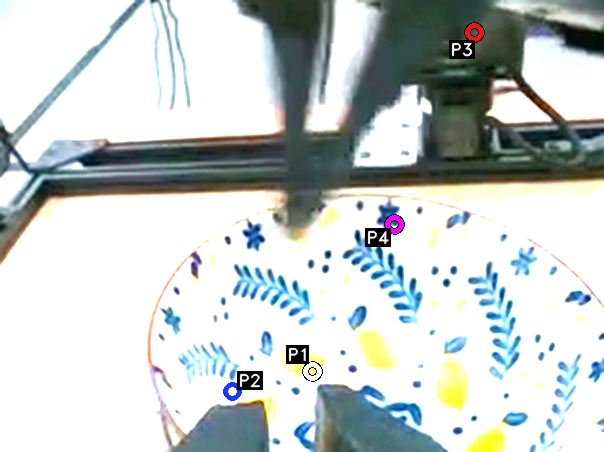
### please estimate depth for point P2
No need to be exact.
That's 24 centimeters.

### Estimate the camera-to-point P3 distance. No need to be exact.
Looks like 23 centimeters.

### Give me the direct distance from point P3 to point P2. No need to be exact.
That's roughly 12 centimeters.

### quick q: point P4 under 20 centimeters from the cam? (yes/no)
no

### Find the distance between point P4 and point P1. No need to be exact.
roughly 5 centimeters

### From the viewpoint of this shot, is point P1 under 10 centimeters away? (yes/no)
no

